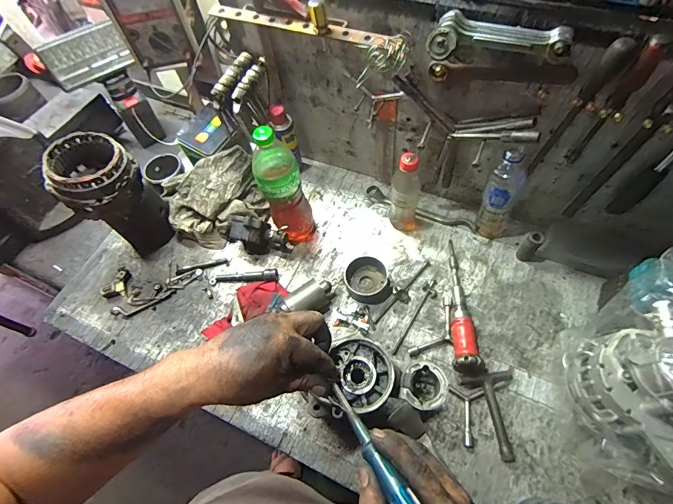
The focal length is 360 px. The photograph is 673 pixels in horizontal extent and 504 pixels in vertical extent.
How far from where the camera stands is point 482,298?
690mm

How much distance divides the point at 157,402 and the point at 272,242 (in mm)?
462

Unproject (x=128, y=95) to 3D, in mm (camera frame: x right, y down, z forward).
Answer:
(-538, -406, 935)

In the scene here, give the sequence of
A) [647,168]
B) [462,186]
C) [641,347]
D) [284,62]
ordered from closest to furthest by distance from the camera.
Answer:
[641,347] → [647,168] → [284,62] → [462,186]

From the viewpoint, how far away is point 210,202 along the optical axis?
2.522 feet

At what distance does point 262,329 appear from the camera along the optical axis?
36.1 centimetres

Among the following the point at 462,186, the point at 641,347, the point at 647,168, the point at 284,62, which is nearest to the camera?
the point at 641,347

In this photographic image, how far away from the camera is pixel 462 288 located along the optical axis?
2.267 feet

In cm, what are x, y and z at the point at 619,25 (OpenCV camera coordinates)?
(32.9, -26.4, 42.1)

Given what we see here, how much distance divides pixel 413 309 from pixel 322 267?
0.203 meters

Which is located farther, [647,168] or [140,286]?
[140,286]

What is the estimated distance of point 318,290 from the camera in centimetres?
67.2

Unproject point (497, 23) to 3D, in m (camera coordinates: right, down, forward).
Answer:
(0.207, -0.294, 0.465)

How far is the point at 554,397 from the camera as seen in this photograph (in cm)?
59.4

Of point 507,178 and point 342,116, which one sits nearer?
point 507,178

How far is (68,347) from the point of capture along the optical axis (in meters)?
1.680

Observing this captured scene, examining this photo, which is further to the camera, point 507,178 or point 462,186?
point 462,186

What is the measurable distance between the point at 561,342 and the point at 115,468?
0.629m

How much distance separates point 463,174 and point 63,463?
727 millimetres

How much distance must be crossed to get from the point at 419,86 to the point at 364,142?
20.1 centimetres

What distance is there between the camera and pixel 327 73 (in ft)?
2.174

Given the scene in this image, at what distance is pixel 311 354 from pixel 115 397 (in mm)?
192

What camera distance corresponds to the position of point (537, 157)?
59.9 centimetres
